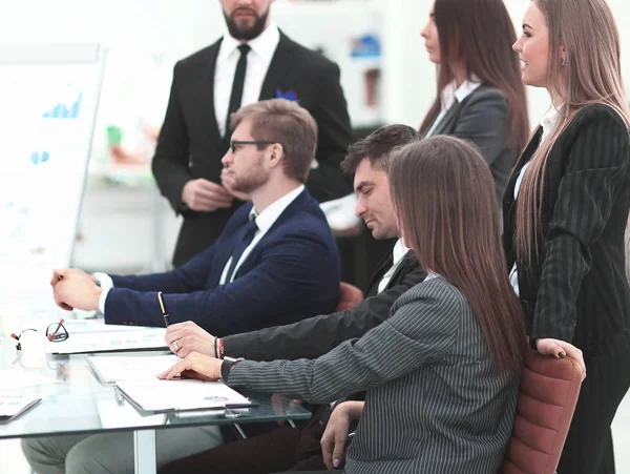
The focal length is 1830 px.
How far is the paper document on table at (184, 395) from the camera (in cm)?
329.2
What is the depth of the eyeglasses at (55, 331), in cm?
373.1
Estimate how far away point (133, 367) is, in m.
3.512
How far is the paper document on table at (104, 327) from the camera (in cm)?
389.8
